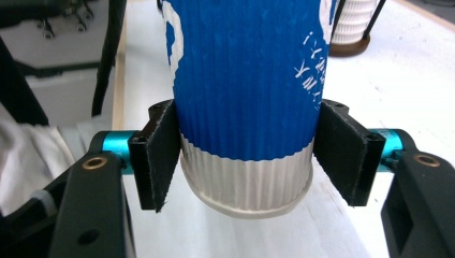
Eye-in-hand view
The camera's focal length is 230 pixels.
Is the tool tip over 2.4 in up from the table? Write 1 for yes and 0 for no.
1

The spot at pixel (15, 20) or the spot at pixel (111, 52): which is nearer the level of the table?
the spot at pixel (111, 52)

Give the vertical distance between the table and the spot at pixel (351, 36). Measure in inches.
about 0.9 in

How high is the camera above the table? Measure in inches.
about 7.1 in

